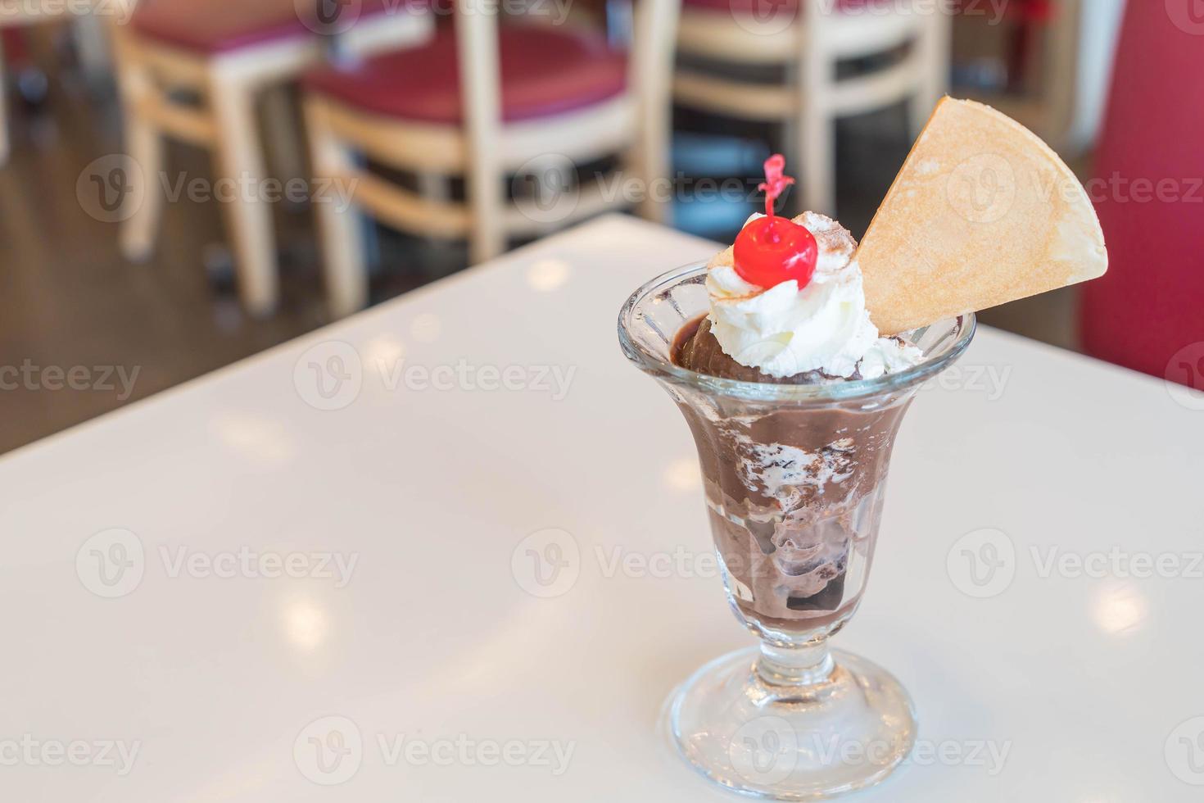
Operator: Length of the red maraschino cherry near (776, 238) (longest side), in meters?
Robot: 0.036 meters
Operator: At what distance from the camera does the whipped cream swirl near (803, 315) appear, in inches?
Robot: 20.7 inches
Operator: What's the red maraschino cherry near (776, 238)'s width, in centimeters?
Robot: 2.2 centimeters
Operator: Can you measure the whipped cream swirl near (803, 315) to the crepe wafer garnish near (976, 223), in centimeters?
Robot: 5.7 centimeters
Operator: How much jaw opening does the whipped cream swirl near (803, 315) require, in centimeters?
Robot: 6.2 centimeters
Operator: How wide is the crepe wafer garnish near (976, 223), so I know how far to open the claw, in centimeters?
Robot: 6.5 centimeters
